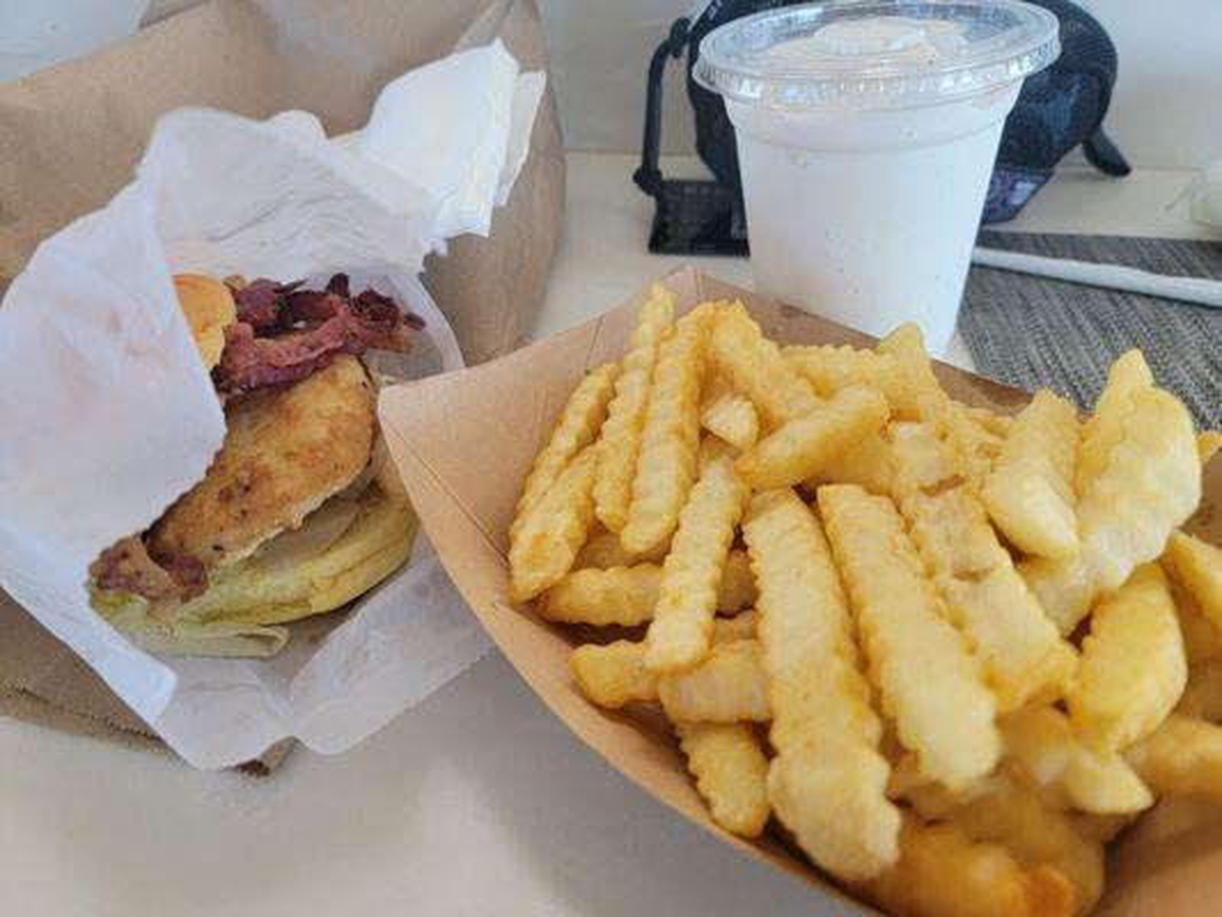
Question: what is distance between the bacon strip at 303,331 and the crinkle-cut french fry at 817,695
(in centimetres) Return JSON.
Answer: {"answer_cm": 20.4}

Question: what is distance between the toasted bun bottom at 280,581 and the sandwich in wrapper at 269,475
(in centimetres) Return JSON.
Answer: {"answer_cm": 2.8}

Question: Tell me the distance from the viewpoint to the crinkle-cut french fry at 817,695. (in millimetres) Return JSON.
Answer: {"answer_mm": 299}

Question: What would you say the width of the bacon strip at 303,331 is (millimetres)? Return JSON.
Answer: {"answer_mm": 25}

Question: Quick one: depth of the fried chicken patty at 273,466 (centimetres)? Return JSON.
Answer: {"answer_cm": 39.7}

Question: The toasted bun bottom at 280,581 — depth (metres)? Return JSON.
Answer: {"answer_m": 0.400}

